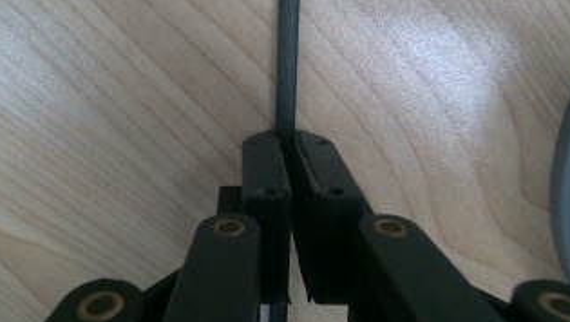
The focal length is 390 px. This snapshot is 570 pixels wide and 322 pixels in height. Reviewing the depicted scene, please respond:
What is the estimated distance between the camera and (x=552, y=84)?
10.5 centimetres

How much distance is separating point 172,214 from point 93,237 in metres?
0.026

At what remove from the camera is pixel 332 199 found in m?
0.070

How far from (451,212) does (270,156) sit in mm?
64

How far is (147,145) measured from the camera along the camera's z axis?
0.104 metres

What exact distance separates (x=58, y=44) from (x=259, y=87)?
0.052 meters

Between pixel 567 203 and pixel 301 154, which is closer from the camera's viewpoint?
pixel 301 154

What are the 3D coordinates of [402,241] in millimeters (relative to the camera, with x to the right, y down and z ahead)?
(19, 13, 68)

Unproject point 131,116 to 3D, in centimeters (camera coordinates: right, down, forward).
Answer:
(-4.1, -1.2, 10.1)

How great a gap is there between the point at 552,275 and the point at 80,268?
143 mm

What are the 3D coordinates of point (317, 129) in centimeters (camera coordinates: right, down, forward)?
(0.8, -0.8, 10.5)

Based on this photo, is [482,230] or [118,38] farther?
[482,230]

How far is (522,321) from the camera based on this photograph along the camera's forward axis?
59 mm

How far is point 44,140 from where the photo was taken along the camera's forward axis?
10.2 cm

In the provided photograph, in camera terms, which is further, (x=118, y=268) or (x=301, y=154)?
(x=118, y=268)

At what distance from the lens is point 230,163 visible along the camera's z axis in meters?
0.108

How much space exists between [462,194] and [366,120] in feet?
0.117

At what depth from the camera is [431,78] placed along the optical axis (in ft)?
0.337

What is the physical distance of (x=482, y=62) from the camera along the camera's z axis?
0.102 metres

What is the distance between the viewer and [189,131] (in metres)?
0.104

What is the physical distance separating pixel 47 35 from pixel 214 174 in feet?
0.183
